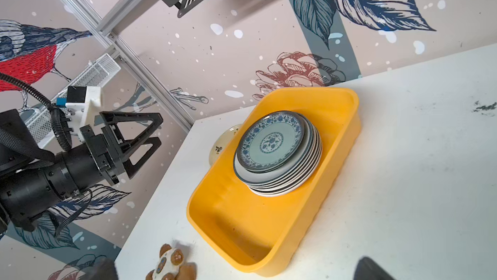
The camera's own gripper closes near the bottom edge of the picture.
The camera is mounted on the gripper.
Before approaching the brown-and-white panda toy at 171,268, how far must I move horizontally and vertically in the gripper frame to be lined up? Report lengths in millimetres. 124 mm left; 350 mm down
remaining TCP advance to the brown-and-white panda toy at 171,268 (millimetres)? 250 mm
